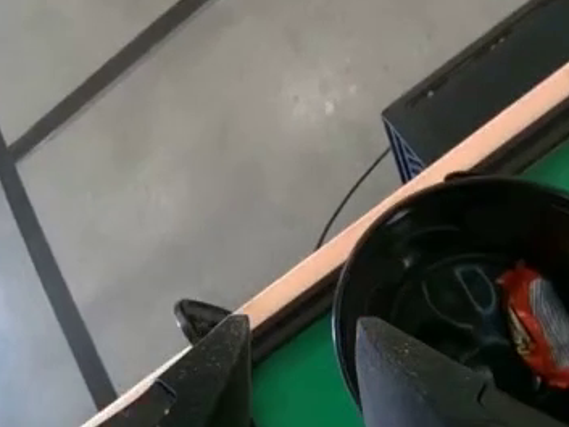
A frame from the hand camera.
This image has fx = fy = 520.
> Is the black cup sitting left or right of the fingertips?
right
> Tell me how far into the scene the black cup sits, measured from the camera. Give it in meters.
about 0.300 m
